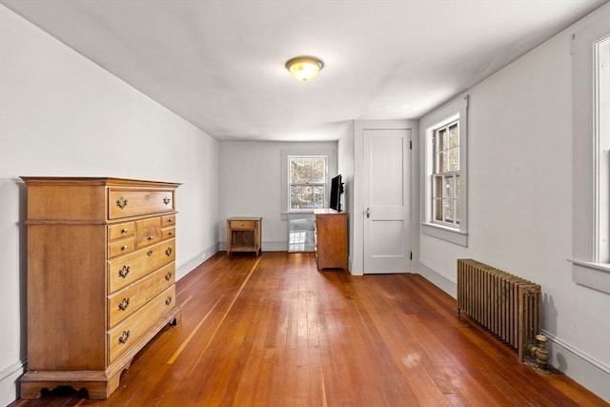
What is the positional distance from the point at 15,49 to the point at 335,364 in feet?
9.73

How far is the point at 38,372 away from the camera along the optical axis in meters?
1.87

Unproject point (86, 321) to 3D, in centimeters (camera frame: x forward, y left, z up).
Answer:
(188, 134, -73)

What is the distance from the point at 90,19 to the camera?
196cm

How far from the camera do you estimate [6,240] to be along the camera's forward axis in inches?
73.0

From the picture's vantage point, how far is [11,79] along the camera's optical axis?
1885 mm

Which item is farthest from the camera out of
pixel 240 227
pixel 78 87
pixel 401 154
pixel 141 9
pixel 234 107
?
pixel 240 227

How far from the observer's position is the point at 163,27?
205 cm

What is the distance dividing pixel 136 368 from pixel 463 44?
3390 millimetres

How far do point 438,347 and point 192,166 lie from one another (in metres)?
4.31

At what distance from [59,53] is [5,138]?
2.62 ft

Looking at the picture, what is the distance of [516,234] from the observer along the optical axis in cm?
265

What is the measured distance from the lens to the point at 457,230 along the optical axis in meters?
3.63

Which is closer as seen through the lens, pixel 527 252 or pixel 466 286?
pixel 527 252

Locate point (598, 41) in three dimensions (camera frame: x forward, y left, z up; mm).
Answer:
(1861, -1781, 985)

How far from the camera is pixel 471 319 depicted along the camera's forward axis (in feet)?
9.96

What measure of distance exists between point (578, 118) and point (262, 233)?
557 centimetres

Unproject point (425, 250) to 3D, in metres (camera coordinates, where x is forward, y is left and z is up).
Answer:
(4.52, -1.78, -0.69)

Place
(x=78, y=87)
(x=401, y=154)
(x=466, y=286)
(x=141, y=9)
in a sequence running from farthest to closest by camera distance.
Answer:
(x=401, y=154) → (x=466, y=286) → (x=78, y=87) → (x=141, y=9)

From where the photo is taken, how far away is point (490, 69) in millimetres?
2785

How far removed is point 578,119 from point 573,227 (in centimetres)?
71

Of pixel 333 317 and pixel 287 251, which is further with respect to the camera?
pixel 287 251
